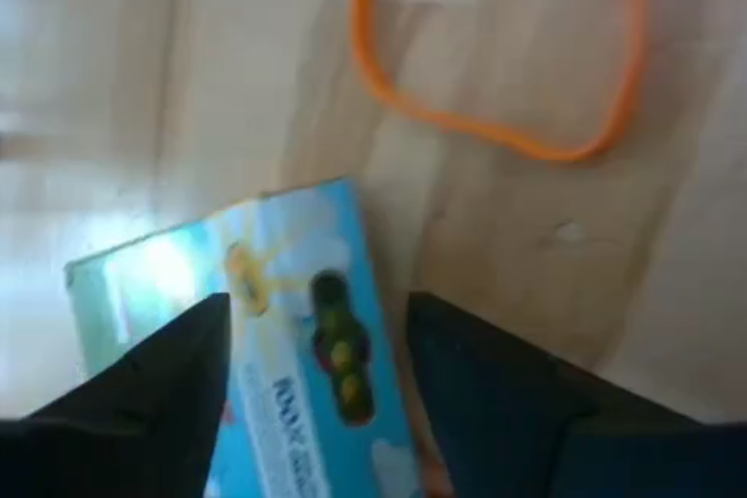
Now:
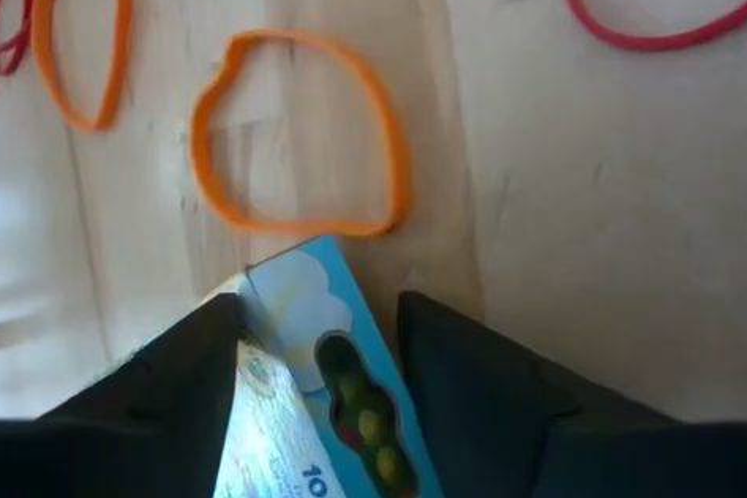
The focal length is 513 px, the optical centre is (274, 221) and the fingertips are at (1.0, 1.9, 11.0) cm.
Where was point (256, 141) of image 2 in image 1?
[427, 25]
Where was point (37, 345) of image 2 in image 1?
[70, 172]
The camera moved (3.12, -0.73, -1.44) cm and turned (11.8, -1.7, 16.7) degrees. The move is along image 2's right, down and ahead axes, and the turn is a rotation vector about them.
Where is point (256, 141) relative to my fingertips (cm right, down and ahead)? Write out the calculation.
In image 1: (427, 25)
Lens distortion: small
With the camera's turn undone = (427, 25) rotated by (-11.8, 1.7, -16.7) degrees = (389, 101)
Disparity in x = 389 - 256 = 133 px
Pixels from centre = 389 - 274 = 115 px
Depth = (focal length · move right - pixels from centre · move ahead) / disparity = (513 · 3.12 - 115 · (-1.44)) / 133 = (1600.56 - (-165.6)) / 133 = 1766.16 / 133 = 13.3 cm
Right of the camera = (x - centre x) · depth / focal length = (256 - 274) · 13.3 / 513 = -0.5 cm
Down from the camera = (y - centre y) · depth / focal length = (141 - 221) · 13.3 / 513 = -2.1 cm
From the fingertips = (right, down, depth) - fingertips = (-0.5, -2.1, 13.3) - (1.0, 1.9, 11.0) = (-1.5, -4.0, 2.3) cm
Is that point where the fingertips would close? no
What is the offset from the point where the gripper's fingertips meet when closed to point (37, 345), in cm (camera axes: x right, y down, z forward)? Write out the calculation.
In image 1: (70, 172)
Lens distortion: small
With the camera's turn undone = (70, 172) rotated by (-11.8, 1.7, -16.7) degrees = (95, 335)
Disparity in x = 95 - 37 = 58 px
Pixels from centre = 95 - 274 = -179 px
Depth = (focal length · move right - pixels from centre · move ahead) / disparity = (513 · 3.12 - (-179) · (-1.44)) / 58 = (1600.56 - 257.76) / 58 = 1342.8 / 58 = 23.2 cm
Right of the camera = (x - centre x) · depth / focal length = (37 - 274) · 23.2 / 513 = -10.7 cm
Down from the camera = (y - centre y) · depth / focal length = (345 - 221) · 23.2 / 513 = 5.6 cm
From the fingertips = (right, down, depth) - fingertips = (-10.7, 5.6, 23.2) - (1.0, 1.9, 11.0) = (-11.7, 3.7, 12.2) cm
Is that point where the fingertips would close? no
